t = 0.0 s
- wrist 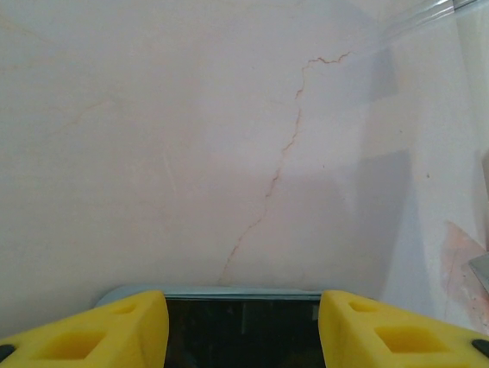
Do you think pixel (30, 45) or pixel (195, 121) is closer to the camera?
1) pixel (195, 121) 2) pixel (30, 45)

2) pixel (30, 45)

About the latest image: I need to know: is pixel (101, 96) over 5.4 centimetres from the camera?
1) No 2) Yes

2) Yes

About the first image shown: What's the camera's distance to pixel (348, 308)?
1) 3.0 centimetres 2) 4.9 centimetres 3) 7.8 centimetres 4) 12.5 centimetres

3) 7.8 centimetres

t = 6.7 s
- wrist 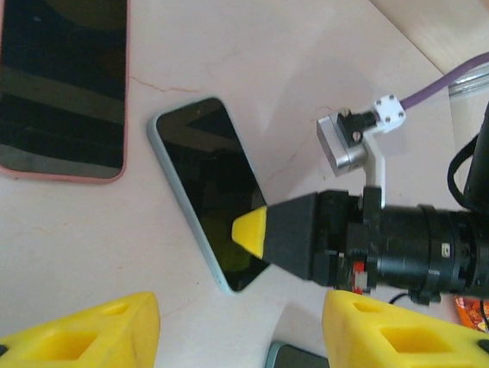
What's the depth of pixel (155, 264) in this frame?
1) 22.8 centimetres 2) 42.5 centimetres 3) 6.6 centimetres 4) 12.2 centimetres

1) 22.8 centimetres

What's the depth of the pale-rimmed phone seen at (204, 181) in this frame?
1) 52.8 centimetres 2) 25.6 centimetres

2) 25.6 centimetres

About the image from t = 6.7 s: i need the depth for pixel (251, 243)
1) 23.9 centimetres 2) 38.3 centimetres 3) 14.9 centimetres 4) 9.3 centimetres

1) 23.9 centimetres

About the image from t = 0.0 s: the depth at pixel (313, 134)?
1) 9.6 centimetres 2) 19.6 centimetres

2) 19.6 centimetres

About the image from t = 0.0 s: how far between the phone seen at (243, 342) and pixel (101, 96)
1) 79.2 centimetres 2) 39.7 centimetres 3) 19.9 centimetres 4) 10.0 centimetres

4) 10.0 centimetres

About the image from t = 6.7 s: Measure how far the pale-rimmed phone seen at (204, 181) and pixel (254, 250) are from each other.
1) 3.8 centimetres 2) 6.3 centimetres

2) 6.3 centimetres

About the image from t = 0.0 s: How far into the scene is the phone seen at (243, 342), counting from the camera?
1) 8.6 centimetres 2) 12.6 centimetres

2) 12.6 centimetres

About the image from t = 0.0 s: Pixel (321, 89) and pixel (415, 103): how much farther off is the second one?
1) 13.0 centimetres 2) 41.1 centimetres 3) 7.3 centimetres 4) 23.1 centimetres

1) 13.0 centimetres

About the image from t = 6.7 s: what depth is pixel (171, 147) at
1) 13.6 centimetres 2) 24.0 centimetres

2) 24.0 centimetres

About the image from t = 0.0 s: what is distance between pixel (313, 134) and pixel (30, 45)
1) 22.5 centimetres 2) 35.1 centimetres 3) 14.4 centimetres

3) 14.4 centimetres

